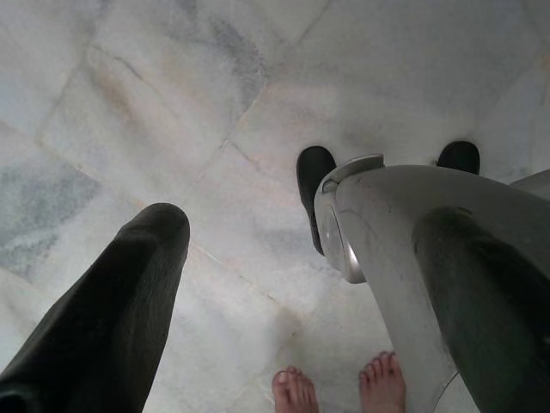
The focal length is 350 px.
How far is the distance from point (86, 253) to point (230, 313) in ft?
0.932

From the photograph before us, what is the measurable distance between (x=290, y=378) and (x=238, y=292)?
168 millimetres

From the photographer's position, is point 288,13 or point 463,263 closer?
point 463,263

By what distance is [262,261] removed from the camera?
62.0 centimetres

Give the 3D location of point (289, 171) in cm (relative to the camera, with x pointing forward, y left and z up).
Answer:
(58.9, -2.2, 5.8)

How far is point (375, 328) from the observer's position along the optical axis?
2.085ft

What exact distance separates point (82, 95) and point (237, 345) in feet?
1.691

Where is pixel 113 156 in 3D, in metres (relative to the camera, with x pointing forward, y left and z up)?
(0.594, 0.278, 0.085)

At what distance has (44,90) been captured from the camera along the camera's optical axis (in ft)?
1.897

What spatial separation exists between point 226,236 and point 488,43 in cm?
52.8

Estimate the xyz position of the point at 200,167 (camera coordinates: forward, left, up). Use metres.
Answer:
(0.592, 0.128, 0.065)

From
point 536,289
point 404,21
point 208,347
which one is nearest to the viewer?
point 536,289

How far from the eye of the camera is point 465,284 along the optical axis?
0.243 feet

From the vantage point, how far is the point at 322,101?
1.858 ft

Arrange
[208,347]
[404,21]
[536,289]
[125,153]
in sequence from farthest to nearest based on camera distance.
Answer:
[208,347], [125,153], [404,21], [536,289]

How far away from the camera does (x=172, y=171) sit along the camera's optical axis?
59.5cm

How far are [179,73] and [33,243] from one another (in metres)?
0.405

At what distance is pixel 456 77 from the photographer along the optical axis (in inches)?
21.78

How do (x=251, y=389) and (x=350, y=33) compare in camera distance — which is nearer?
(x=350, y=33)

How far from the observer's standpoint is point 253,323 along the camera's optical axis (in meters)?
0.642

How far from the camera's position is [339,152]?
58.1 centimetres

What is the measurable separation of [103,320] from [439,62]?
2.043 feet

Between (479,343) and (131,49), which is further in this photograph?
(131,49)
